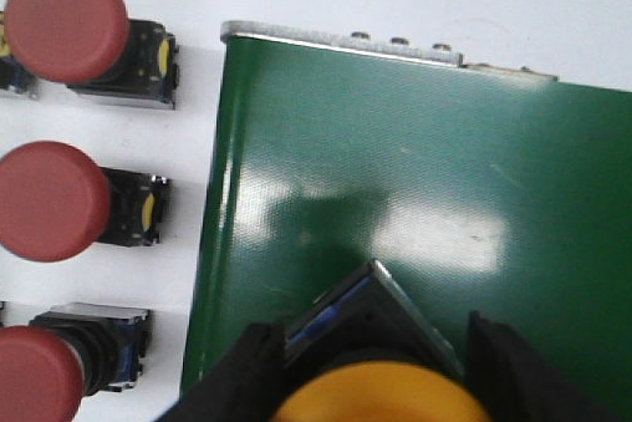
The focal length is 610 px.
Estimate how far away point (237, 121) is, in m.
0.200
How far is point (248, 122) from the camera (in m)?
0.200
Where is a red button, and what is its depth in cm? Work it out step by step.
Location: (46, 193)
Edge pixels: (45, 142), (45, 260)
Size in the image = 260 − 142 = 118 px
Actual size ≈ 3.7 cm
Depth = focal length × actual size / size in the image = 610 × 3.7 / 118 = 19.1 cm
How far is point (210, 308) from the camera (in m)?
0.200
